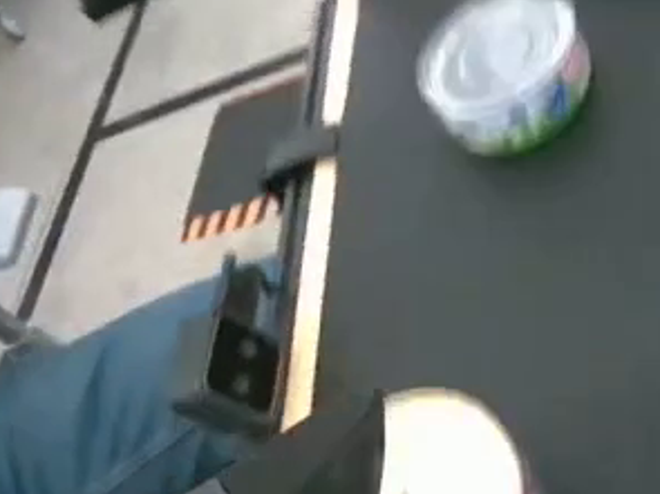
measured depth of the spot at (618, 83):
345 millimeters
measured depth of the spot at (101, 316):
2072 millimeters
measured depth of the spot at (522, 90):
336 millimeters
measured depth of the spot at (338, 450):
82 millimeters
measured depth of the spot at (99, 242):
2278 millimeters
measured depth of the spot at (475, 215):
354 millimeters
